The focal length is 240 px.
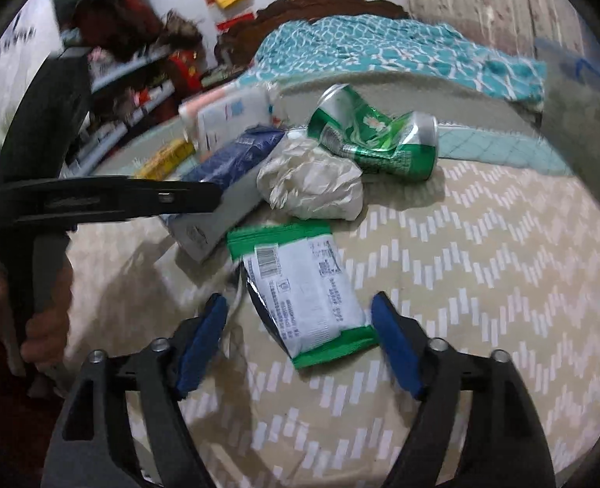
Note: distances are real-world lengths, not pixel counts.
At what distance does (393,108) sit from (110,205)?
1.137 ft

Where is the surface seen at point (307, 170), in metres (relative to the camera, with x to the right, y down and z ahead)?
(0.005, -0.047, 0.147)

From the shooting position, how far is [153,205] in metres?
0.103

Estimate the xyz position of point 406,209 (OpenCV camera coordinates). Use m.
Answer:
(0.076, -0.024, 0.157)

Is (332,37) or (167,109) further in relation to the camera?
(167,109)

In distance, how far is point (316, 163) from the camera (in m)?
0.146

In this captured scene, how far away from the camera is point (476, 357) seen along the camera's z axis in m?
0.063

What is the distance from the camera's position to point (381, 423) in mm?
82

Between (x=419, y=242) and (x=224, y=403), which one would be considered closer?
(x=224, y=403)

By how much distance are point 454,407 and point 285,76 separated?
600 millimetres

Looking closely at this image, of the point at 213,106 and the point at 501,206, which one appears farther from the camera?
the point at 213,106

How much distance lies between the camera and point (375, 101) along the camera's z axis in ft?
1.021

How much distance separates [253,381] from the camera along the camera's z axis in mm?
107

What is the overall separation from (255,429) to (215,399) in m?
0.028

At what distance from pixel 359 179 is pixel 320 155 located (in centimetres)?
3.0

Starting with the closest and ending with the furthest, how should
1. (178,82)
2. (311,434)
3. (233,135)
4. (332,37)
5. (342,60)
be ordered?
(311,434), (233,135), (342,60), (332,37), (178,82)

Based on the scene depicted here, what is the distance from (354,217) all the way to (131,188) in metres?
0.130

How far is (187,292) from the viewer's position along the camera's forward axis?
15.3cm

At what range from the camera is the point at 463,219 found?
0.140 m

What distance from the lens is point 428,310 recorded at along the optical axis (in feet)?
0.363

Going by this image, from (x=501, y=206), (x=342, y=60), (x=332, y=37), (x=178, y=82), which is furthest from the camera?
(x=178, y=82)

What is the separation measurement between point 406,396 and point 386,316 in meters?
0.043

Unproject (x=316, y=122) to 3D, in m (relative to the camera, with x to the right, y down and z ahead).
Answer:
(0.012, -0.086, 0.155)
